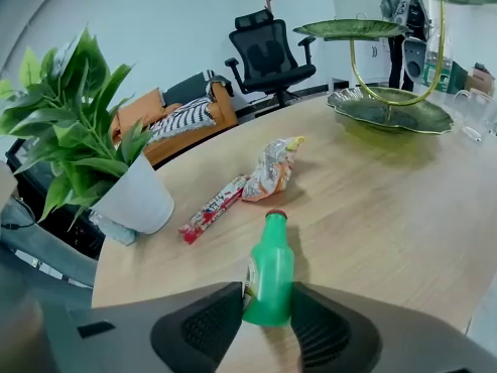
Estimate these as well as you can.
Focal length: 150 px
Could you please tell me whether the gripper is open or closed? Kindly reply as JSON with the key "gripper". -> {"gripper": "closed"}
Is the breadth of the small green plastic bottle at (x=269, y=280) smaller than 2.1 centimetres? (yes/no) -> no
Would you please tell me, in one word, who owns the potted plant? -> Unknown
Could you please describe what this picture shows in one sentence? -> A gripper holds a small green bottle with a dark red cap over a pale wooden table with snack packets, a potted plant and a tiered green stand, while a black office chair and an orange-brown sofa stand in the background.
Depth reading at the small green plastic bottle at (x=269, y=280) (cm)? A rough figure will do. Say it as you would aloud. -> ten centimetres
